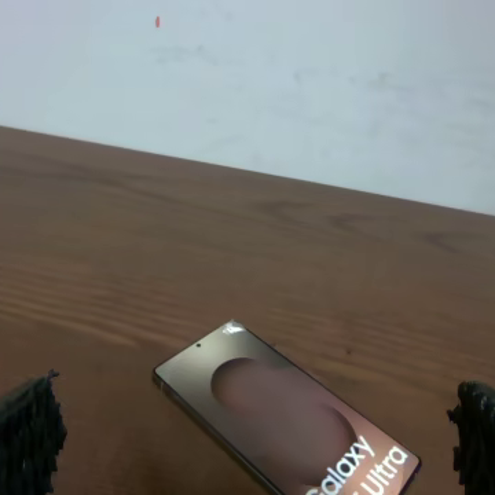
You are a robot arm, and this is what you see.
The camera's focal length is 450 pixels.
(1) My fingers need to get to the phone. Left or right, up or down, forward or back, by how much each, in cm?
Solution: right by 2.4, down by 15.7, forward by 12.2
